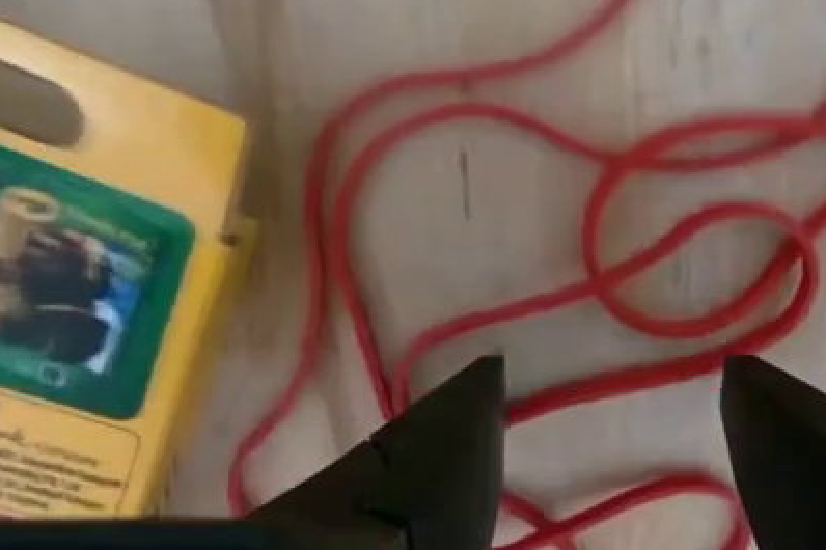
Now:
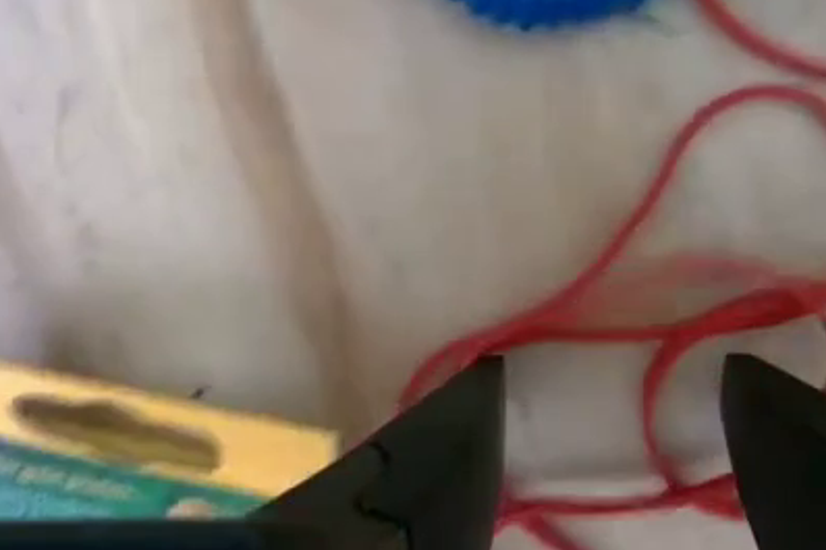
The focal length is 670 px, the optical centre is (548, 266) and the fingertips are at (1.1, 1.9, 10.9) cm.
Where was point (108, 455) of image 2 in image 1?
out of view
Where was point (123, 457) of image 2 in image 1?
out of view
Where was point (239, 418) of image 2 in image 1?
[110, 69]
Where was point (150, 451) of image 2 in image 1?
out of view
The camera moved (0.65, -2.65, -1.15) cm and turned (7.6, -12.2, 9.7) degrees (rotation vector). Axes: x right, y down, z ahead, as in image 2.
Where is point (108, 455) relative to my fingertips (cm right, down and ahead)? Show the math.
In image 1: out of view, so can't triangulate
Depth by eye: about 10.4 cm
Right of the camera = (x - centre x) * depth / focal length = (108 - 548) * 10.4 / 670 = -6.8 cm
Down from the camera = (y - centre y) * depth / focal length = (455 - 266) * 10.4 / 670 = 2.9 cm
Offset = (right, down, depth) - fingertips = (-6.8, 2.9, 10.4) - (1.1, 1.9, 10.9) = (-7.9, 1.0, -0.5) cm
If I closed now, would that point be between the fingertips? no
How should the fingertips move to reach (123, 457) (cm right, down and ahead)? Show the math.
In image 1: out of view, so can't triangulate
Depth by eye: about 10.4 cm
Right of the camera = (x - centre x) * depth / focal length = (123 - 548) * 10.4 / 670 = -6.6 cm
Down from the camera = (y - centre y) * depth / focal length = (457 - 266) * 10.4 / 670 = 3.0 cm
Offset = (right, down, depth) - fingertips = (-6.6, 3.0, 10.4) - (1.1, 1.9, 10.9) = (-7.7, 1.1, -0.5) cm
If I closed now, would that point be between the fingertips? no
